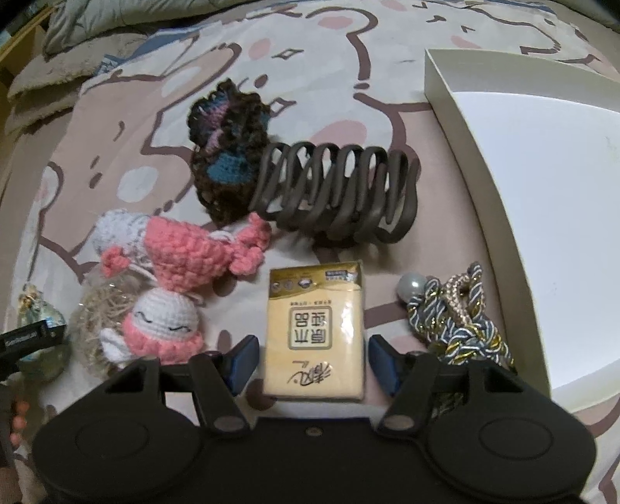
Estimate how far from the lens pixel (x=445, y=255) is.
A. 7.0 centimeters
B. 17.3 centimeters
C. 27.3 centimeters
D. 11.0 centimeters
B
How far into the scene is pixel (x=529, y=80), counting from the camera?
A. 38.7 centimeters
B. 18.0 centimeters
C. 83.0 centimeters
B
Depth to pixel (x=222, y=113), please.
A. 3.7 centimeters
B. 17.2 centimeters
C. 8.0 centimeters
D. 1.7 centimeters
B
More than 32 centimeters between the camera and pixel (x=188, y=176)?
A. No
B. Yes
A
